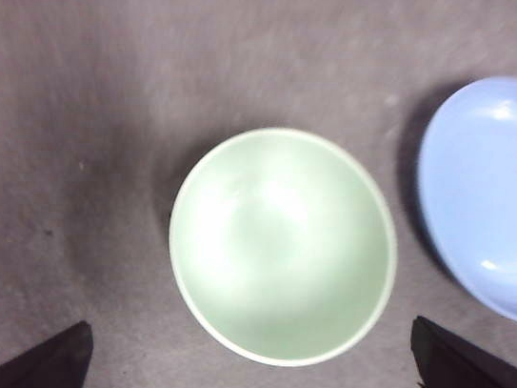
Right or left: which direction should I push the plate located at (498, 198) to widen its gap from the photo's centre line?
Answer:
right
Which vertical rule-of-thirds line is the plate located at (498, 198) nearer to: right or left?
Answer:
right
